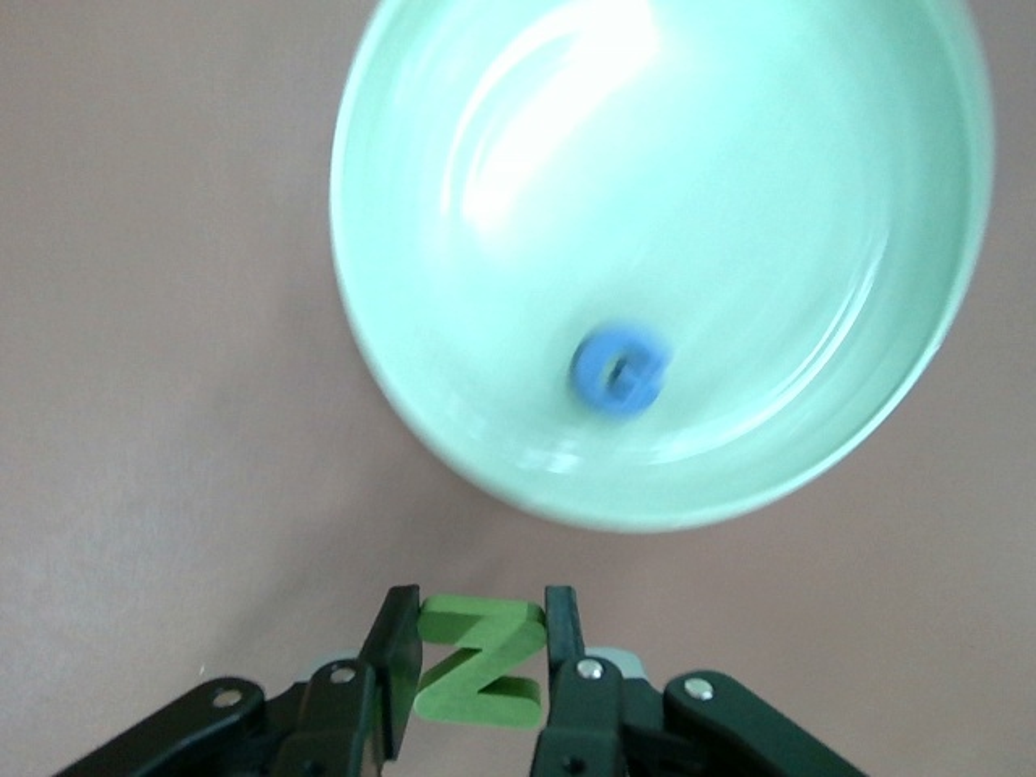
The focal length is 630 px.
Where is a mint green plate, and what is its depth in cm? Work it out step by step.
Position in the image: (750, 178)
Opposite edges: (337, 266), (972, 266)
Size in pixels = 972 − 337 = 635 px
Physical size ≈ 19.5 cm
Distance = focal length × physical size ÷ size in pixels = 630 × 19.5 ÷ 635 = 19.3 cm
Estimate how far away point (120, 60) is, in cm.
18.7
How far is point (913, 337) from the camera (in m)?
0.203
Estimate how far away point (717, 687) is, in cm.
10.7
